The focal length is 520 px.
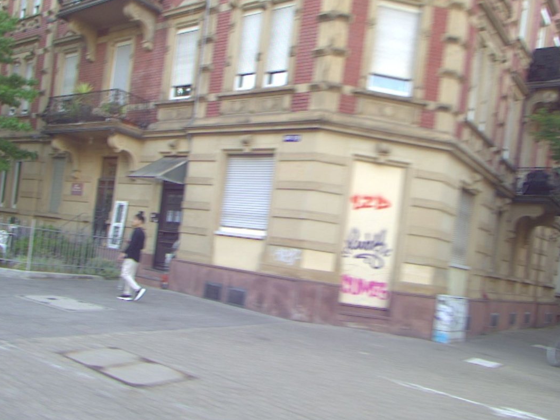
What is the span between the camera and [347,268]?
11.9 meters

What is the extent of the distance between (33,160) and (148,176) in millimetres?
7375

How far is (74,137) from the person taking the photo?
16886mm

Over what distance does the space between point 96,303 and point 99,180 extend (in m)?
7.40

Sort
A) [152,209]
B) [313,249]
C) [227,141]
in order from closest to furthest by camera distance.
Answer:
[313,249]
[227,141]
[152,209]

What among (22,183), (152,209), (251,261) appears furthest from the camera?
(22,183)

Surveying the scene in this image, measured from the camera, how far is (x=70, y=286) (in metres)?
12.7

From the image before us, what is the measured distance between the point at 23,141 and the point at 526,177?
1773cm

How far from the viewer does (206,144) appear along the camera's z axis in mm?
13883

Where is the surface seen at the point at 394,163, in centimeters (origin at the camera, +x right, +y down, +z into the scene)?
(260, -100, 1203)

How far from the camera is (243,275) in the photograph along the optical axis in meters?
12.3

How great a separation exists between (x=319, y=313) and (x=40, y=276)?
690 centimetres

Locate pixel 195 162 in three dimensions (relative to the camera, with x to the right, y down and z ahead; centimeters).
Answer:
(-222, -120, 1401)

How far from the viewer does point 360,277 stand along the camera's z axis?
1191 centimetres

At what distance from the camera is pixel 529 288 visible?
20629 millimetres

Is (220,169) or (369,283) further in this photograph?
(220,169)

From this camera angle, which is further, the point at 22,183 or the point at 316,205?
the point at 22,183

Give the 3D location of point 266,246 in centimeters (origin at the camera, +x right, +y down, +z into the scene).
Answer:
(-31, 82, 1219)

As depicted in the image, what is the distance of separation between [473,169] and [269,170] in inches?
208

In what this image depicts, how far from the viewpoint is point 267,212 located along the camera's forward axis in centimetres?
1249

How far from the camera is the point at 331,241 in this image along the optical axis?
38.3 ft

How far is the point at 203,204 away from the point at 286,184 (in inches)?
106

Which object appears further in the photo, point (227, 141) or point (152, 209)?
point (152, 209)
